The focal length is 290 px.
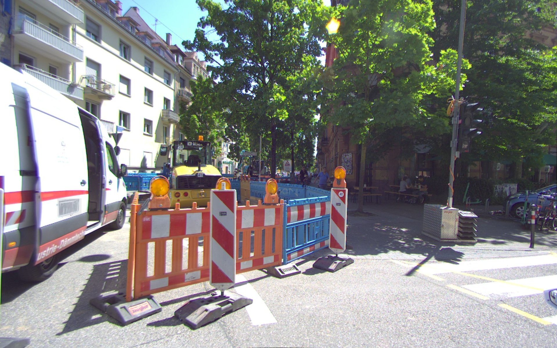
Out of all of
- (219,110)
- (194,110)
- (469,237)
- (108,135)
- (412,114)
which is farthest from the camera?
(194,110)

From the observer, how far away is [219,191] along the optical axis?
29.3 ft

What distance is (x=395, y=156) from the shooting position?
17.8m

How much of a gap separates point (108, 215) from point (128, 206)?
2.98 feet

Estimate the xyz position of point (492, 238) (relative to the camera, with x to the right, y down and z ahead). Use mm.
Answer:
(5203, 1480, 7014)

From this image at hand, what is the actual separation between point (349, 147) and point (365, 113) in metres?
11.4

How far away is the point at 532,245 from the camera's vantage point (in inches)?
262

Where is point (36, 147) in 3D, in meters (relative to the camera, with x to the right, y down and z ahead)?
(-2.58, -0.30, 3.03)

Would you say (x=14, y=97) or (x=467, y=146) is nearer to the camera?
(x=14, y=97)

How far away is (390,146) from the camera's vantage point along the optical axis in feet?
48.3

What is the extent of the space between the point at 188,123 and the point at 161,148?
445cm

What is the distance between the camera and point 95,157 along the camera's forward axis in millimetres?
4430

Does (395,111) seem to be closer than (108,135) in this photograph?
No

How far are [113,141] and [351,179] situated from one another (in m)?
16.1

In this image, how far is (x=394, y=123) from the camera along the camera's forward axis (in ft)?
29.8

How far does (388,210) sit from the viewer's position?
36.5 ft

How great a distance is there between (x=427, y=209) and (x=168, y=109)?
1225 inches

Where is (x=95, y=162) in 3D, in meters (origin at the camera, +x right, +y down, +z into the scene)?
(-2.86, -0.20, 4.40)

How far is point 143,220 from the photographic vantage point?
8160 millimetres

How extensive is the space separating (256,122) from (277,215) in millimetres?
17468

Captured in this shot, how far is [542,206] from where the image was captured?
28.9ft

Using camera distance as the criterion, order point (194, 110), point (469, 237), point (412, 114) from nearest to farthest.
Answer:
1. point (469, 237)
2. point (412, 114)
3. point (194, 110)

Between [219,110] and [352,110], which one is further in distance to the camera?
[219,110]
